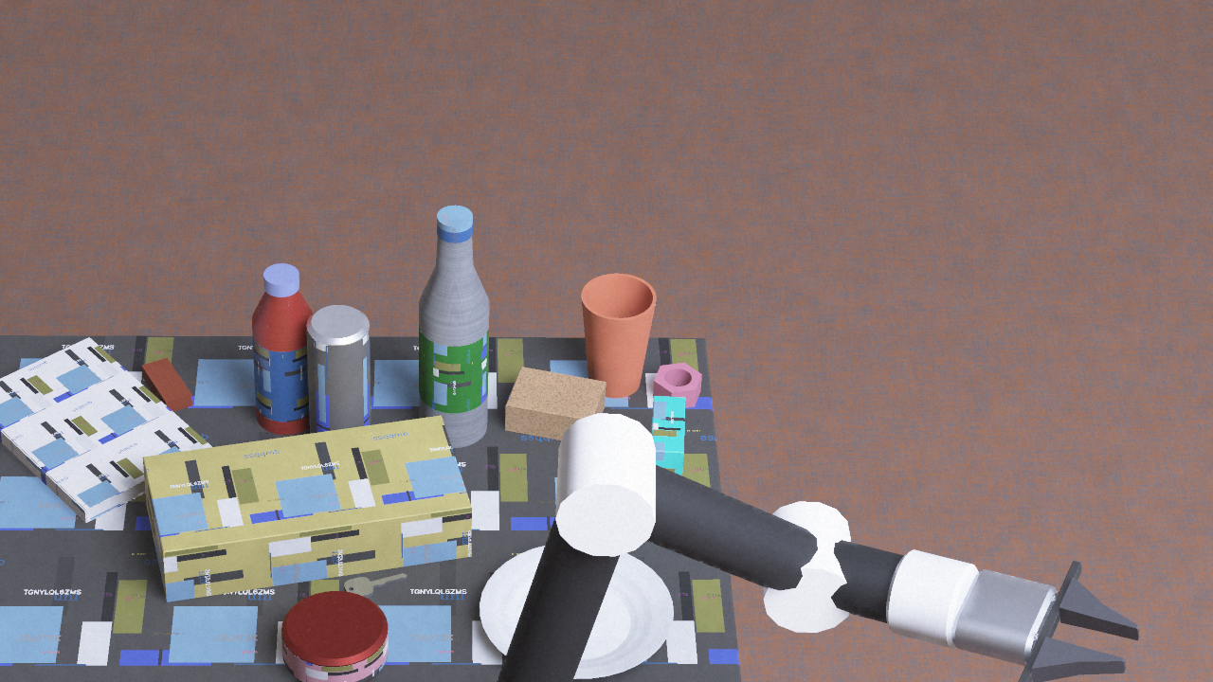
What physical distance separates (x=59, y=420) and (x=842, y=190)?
5.275ft

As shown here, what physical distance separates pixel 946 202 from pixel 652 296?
4.589 feet

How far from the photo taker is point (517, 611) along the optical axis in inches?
97.22

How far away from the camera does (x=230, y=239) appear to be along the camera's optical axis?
12.668 feet

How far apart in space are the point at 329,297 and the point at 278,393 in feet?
3.86

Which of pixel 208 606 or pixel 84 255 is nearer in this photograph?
pixel 208 606

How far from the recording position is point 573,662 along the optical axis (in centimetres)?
199.1

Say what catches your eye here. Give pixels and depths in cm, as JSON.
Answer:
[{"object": "can", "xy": [334, 638], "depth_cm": 239.6}, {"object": "nut", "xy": [678, 383], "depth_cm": 270.6}]

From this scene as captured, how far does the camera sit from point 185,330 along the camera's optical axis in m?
3.72

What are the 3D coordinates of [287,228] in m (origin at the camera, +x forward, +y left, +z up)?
(3.883, 0.411, 0.145)

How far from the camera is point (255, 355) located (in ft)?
8.52

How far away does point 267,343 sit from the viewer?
2574 millimetres

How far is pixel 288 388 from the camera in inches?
102.49

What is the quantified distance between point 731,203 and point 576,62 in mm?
379

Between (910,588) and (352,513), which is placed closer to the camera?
(910,588)

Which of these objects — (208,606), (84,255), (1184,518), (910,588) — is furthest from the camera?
(84,255)

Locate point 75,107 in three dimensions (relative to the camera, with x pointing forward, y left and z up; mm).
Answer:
(4073, 718, 316)

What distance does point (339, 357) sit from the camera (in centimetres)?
254.0
